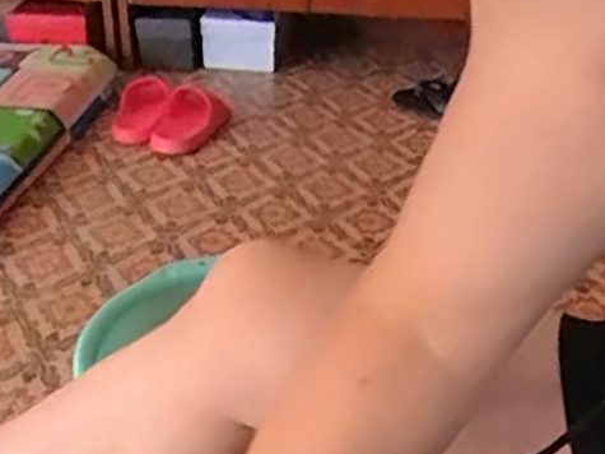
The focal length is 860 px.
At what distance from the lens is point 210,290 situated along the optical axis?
57.3 cm

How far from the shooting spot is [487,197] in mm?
330

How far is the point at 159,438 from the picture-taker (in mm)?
596

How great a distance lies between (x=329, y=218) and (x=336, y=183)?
10.8 cm

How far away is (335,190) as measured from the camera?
1419 mm

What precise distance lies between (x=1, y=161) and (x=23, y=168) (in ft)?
0.132

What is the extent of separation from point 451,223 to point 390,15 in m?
1.468

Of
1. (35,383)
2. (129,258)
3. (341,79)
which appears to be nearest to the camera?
(35,383)

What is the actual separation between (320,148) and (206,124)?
8.19 inches

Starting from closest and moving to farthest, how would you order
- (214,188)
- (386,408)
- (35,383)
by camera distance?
1. (386,408)
2. (35,383)
3. (214,188)

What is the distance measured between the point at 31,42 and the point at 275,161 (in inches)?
24.13

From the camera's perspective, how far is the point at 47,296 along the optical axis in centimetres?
113.5

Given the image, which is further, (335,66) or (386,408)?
(335,66)

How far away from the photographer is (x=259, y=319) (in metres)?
0.552

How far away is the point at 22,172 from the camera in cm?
136.0

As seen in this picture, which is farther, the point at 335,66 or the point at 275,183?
the point at 335,66

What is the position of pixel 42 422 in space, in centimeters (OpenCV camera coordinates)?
(-21.5, 16.2, 69.7)

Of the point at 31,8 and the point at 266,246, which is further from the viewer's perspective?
the point at 31,8

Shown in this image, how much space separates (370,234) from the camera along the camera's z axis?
4.245 feet

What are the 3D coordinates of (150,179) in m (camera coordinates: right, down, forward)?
(-0.253, -0.080, 1.432)

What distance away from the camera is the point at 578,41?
279 mm

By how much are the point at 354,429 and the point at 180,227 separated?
923 mm

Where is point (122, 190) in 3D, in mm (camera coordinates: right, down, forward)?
(-292, -59, 1390)
